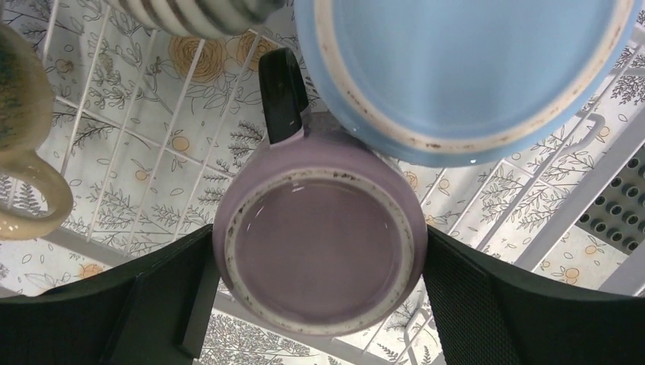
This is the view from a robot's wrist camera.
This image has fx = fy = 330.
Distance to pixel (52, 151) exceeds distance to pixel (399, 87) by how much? 14.6 cm
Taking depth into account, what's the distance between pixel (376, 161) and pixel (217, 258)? 6.8 cm
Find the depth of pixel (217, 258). 12.0 cm
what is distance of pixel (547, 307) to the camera 6.1 cm
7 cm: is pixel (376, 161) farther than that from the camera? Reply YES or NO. YES
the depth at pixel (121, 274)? 8.6 cm
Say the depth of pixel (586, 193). 24.3 cm
